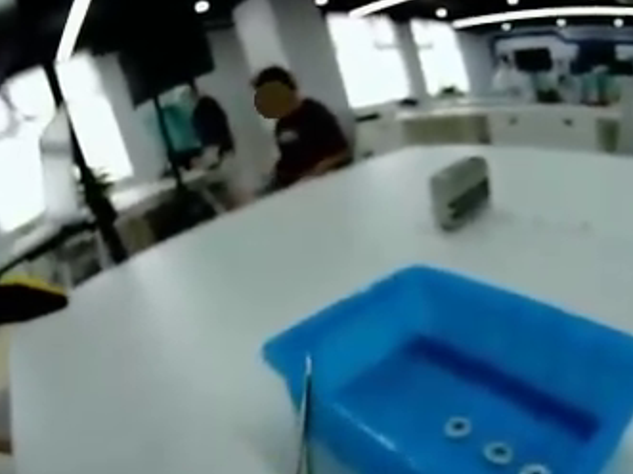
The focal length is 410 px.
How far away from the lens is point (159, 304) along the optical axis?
46.0 centimetres

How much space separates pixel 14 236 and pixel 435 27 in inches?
243.55

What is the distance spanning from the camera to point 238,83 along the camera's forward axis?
442.7 cm

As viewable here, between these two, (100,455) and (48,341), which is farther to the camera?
(48,341)

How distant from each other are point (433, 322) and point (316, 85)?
3.972 m

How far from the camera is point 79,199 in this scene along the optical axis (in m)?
0.709

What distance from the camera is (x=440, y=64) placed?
5687mm

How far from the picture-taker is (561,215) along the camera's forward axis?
17.96 inches

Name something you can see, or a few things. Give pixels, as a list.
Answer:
- tweezers [301, 442]

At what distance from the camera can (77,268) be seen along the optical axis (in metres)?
1.907

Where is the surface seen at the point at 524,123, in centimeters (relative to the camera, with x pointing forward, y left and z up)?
(229.0, -131.1, 78.9)

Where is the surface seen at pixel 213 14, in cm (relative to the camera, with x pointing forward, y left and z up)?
(403.3, 109.4, 260.9)

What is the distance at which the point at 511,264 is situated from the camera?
0.356 m

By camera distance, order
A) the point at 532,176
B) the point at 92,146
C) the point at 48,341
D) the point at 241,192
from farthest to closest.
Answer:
the point at 92,146 → the point at 241,192 → the point at 532,176 → the point at 48,341

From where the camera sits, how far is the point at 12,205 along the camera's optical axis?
317.6 cm

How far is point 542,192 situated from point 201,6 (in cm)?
434.2

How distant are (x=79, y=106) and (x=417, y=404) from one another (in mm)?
4391

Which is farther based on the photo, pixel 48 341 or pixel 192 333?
pixel 48 341
